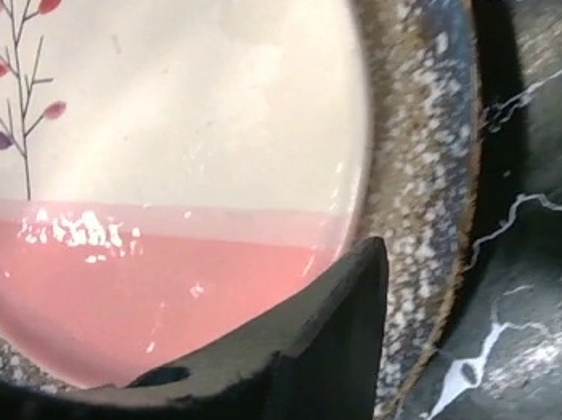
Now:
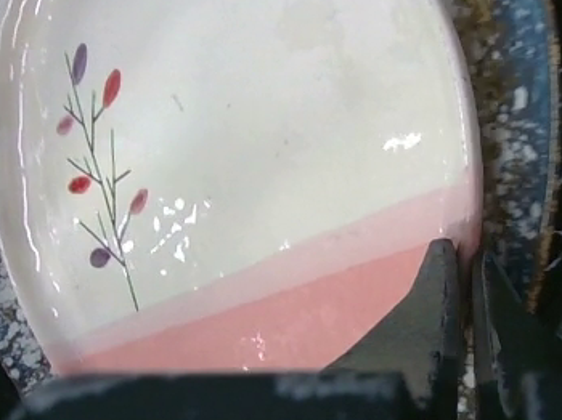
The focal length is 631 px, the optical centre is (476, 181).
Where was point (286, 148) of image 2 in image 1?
[192, 128]
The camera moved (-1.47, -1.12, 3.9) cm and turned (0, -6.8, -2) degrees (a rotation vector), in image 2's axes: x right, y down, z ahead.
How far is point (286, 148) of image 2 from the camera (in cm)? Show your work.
Match in image 1: (192, 128)
Lens distortion: small
Corrected for the turn = (192, 128) rotated by (0, 6.8, 2) degrees = (280, 122)
Disparity in y = 122 - 148 = -26 px
Pixels from centre = 122 - 181 = -59 px
Depth = (focal length × move down - pixels from centre × move ahead) / disparity = (631 × (-1.12) - (-59) × 3.9) / (-26) = (-706.72 - (-230.1)) / (-26) = -476.62 / (-26) = 18.3 cm
